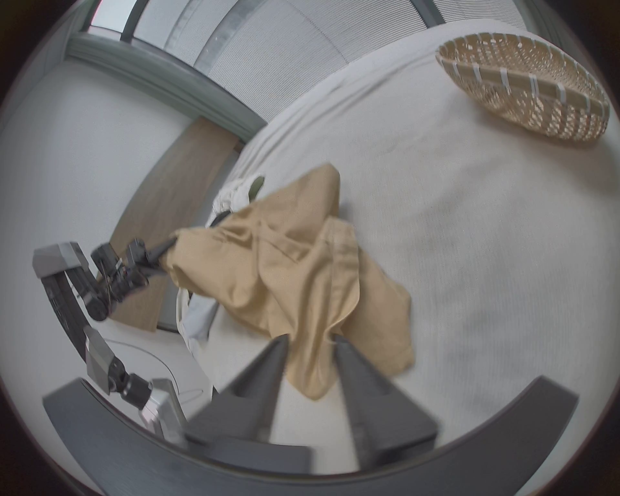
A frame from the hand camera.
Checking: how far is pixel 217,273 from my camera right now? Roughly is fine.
21 centimeters or so.

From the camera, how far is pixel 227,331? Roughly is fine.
That's 31 centimeters.

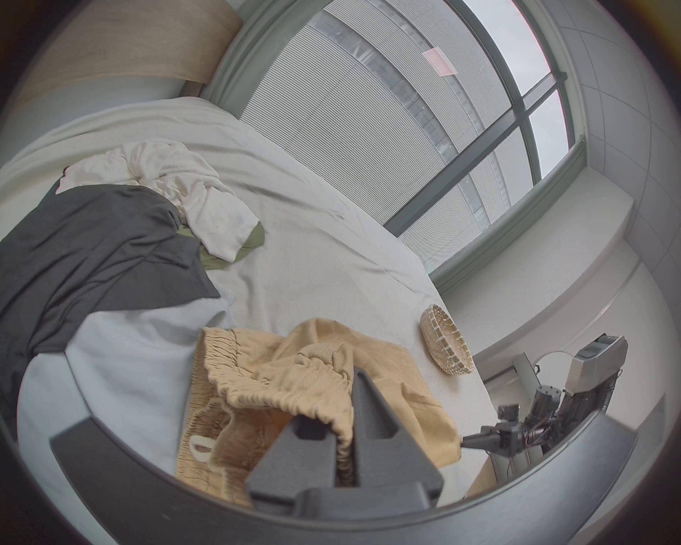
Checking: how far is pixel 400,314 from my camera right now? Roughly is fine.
55 centimeters or so.

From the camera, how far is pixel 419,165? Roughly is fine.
That's 118 centimeters.

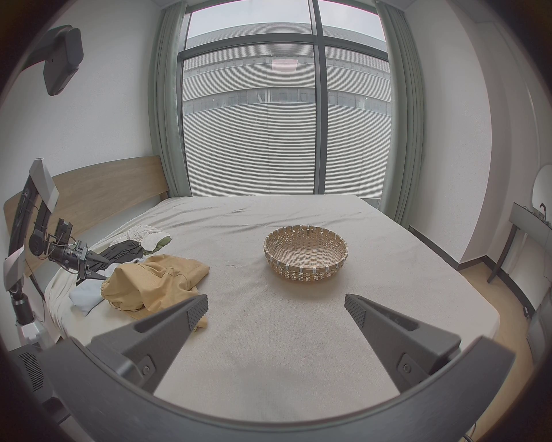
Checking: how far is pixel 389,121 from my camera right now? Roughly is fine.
107 centimeters or so.

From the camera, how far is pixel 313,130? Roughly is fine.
That's 129 centimeters.

